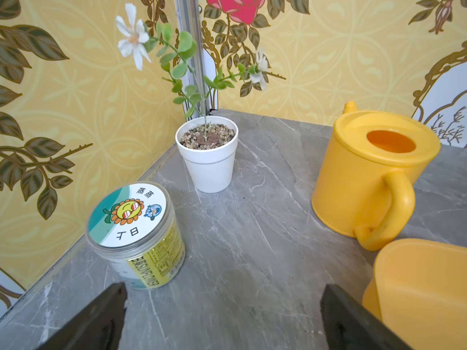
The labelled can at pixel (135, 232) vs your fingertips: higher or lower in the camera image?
Higher.

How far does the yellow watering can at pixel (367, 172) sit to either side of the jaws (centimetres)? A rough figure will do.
Right by 14 cm.

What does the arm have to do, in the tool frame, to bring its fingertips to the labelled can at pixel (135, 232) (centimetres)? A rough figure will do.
Left by 7 cm, down by 3 cm, forward by 8 cm.

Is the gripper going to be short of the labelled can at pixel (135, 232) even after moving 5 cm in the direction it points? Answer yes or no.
Yes.

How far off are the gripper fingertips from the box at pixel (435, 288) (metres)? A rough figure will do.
0.24 m.

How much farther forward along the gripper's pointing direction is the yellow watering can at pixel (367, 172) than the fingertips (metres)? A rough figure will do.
0.12 m.

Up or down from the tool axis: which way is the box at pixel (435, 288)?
Down.

